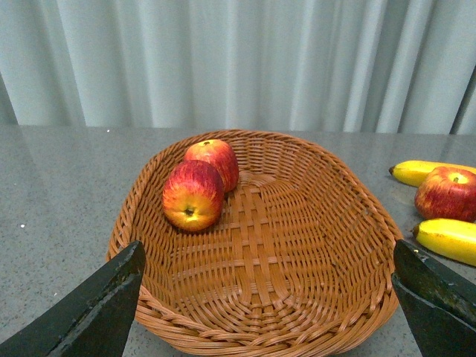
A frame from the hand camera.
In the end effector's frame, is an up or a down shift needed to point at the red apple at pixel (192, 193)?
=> The gripper should go down.
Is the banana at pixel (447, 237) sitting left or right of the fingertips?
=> Easy: right.
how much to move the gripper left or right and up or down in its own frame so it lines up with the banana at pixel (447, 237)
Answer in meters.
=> Shift 0.206 meters to the right and 0.129 meters down.
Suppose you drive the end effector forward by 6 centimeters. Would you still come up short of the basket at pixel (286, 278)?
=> Yes
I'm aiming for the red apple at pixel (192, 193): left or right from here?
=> The red apple at pixel (192, 193)? left.
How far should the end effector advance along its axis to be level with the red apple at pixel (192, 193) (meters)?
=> Still 0.169 meters.
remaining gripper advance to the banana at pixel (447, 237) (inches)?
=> Still 6.1 inches.
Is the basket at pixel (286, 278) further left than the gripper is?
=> No
